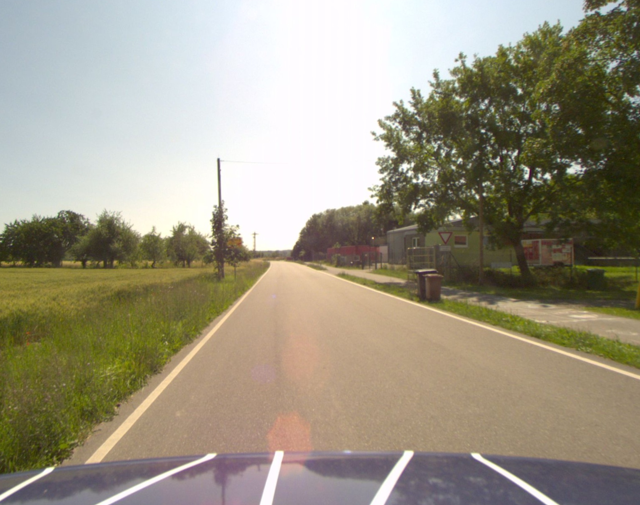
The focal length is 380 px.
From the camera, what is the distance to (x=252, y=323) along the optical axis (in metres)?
9.66

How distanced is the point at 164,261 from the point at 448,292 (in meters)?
54.0

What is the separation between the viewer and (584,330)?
8.73m

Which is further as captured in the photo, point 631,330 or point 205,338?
point 631,330

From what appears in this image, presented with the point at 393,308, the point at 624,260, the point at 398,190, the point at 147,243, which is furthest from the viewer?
the point at 147,243

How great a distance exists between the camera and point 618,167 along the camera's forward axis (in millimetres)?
14292

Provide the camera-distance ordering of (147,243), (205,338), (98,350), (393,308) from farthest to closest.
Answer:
(147,243), (393,308), (205,338), (98,350)

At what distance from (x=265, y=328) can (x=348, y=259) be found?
43.7 metres

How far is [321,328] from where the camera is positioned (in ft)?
29.2

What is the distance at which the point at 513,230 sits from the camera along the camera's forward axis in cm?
2311

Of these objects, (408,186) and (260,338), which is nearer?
(260,338)

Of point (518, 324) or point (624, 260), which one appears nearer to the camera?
point (518, 324)

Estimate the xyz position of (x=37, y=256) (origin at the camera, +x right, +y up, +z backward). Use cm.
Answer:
(-3906, -63, -4874)

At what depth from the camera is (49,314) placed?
280 inches

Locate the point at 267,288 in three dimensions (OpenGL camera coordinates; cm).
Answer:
(-292, -194, -2020)

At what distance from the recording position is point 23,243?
5096 centimetres

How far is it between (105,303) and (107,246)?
4787cm

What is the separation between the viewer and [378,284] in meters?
21.2

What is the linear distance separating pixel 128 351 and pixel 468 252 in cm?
3432

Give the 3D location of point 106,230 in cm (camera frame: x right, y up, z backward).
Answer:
(-2899, 303, -4883)

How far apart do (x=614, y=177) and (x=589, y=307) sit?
4.55 meters

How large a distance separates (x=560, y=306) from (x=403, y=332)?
6924 millimetres

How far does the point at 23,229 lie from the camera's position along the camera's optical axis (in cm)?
5311
